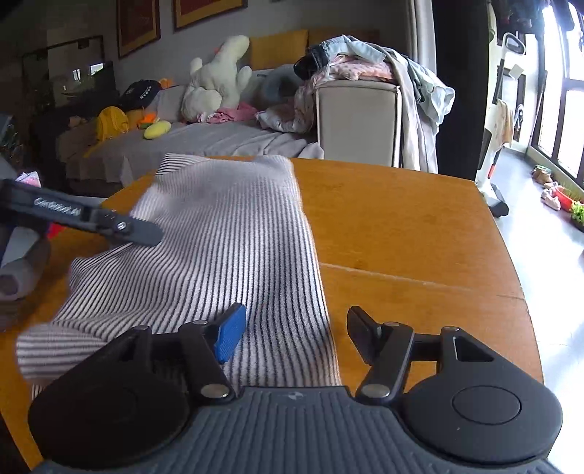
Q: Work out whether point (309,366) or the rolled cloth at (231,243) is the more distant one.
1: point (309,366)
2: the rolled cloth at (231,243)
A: 2
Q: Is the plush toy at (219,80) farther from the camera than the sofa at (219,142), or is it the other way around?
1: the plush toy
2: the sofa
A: 1
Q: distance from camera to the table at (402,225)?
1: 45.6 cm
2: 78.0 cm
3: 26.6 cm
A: 3
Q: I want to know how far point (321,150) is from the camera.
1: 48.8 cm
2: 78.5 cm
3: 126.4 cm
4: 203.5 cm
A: 2
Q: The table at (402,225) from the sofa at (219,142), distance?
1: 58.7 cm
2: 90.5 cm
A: 2
